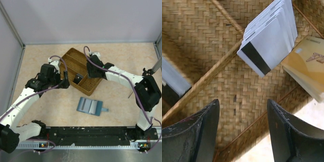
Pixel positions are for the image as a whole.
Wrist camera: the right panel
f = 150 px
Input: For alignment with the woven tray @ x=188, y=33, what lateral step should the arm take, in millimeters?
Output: Something like 85 mm to the left.
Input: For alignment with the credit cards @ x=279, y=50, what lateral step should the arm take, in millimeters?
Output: Something like 46 mm to the right.
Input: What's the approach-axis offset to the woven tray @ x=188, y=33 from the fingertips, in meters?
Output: Close to 0.119 m.
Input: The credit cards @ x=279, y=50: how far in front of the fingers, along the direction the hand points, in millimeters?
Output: Approx. 73 mm.
